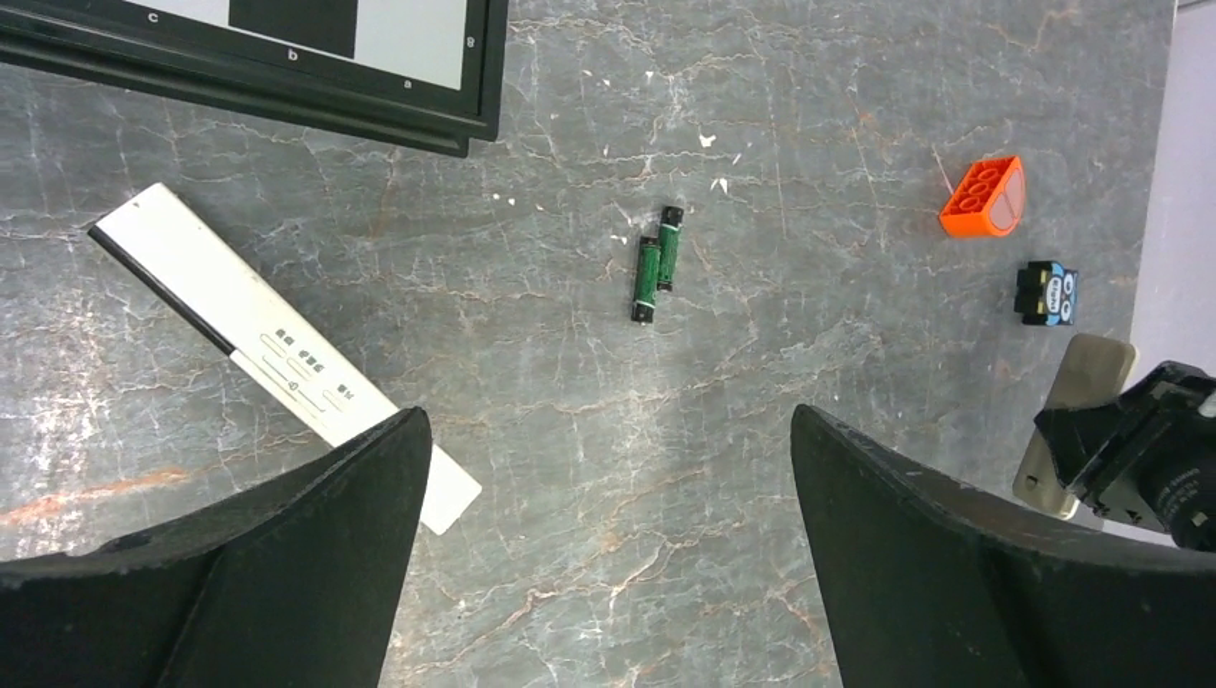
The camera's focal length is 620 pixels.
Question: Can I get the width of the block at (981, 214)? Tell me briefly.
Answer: I'd estimate 5.0cm.

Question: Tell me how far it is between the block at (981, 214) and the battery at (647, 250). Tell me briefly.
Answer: I get 26.6cm.

